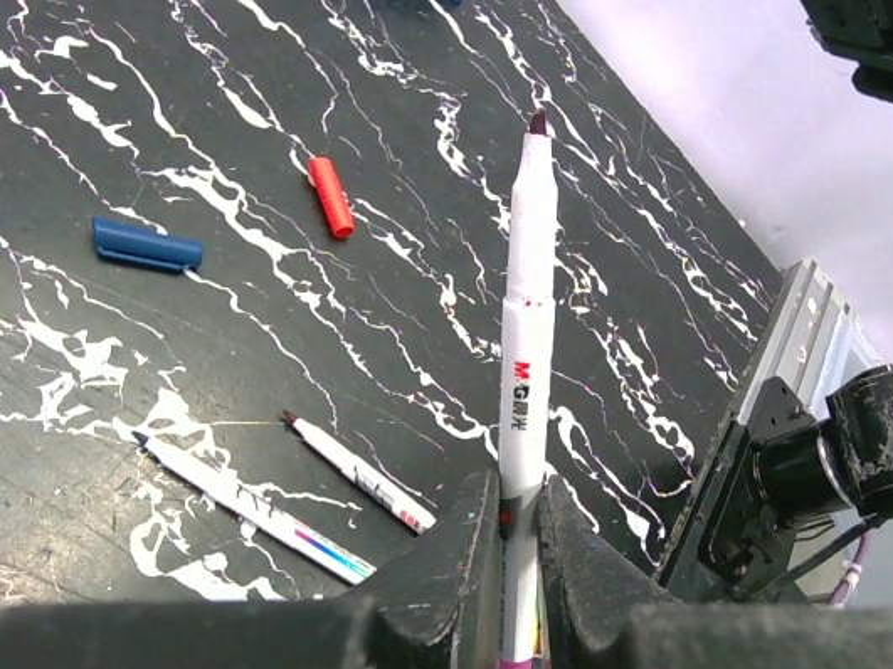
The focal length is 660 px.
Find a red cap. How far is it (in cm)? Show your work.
Position in the image: (332, 197)
Edges: (316, 156), (347, 236)
Size in the image = sqrt((347 - 316)^2 + (236 - 156)^2) = 86 px
Real size ≈ 4.5 cm
Distance from the camera = focal length * real size / size in the image = 660 * 4.5 / 86 = 34.5 cm
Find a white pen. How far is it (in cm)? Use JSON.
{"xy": [523, 337], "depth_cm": 12.7}
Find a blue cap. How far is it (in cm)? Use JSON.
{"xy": [145, 247], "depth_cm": 27.3}
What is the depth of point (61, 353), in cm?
24.8
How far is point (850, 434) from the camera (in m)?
0.39
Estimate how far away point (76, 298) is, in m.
0.26
